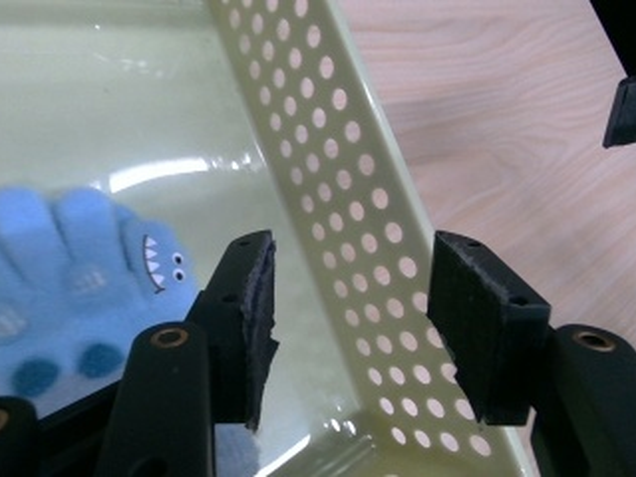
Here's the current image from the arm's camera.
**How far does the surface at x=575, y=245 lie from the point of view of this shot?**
14.5 in.

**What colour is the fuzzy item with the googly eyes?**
Light blue

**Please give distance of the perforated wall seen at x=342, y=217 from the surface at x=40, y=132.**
5.4 in.

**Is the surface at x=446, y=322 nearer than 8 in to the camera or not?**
Yep.

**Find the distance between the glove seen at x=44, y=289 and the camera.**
6.0 in.

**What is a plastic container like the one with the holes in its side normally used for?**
It is normally used for storing or carrying household items.

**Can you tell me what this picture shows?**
A black gripper is held over a pale green plastic basket with holes in its side, with a fuzzy blue glove that has a toothy cartoon face lying inside and a light wood-grain surface beyond.

